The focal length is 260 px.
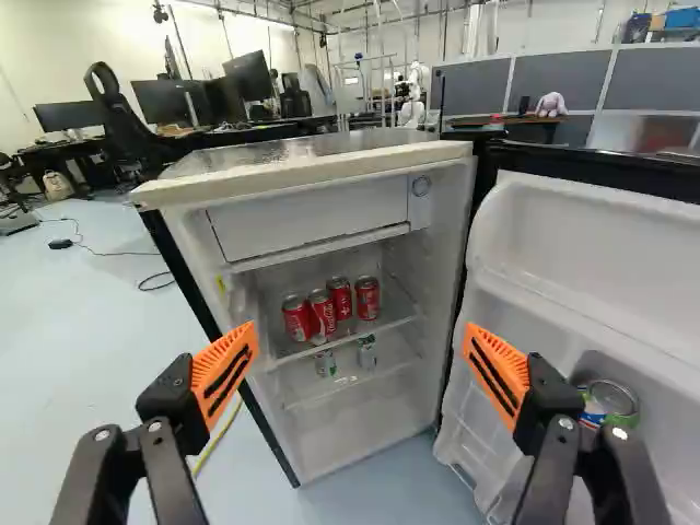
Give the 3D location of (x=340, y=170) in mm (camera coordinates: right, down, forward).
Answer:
(-25, -132, 332)

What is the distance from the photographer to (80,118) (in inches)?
136.85

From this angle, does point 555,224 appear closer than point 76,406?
Yes

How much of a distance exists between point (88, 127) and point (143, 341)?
4.657 meters

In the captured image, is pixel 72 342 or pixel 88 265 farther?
pixel 88 265

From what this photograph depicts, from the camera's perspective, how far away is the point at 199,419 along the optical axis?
0.117 meters

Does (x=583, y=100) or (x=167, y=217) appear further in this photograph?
(x=583, y=100)

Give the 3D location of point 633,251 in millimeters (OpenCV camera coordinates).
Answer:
(285, -24, 265)

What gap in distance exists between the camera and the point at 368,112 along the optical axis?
5.661 metres

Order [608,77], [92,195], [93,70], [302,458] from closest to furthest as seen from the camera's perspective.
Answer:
[302,458] < [93,70] < [608,77] < [92,195]

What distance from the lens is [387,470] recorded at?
2.362 feet

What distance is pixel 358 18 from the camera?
578.0cm

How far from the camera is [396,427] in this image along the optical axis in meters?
0.797

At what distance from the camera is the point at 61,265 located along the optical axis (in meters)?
2.080

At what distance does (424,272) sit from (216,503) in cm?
81.3

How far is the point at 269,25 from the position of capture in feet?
18.774

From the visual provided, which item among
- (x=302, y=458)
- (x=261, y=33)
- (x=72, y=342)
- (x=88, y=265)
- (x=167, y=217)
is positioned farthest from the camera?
(x=261, y=33)

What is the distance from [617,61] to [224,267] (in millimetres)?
3768

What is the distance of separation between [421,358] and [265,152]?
63.7cm

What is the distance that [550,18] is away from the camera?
5281 mm

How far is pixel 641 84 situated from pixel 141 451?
3.960 metres

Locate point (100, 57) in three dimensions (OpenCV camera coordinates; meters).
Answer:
(-4.336, -3.614, 4.117)

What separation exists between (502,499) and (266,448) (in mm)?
637
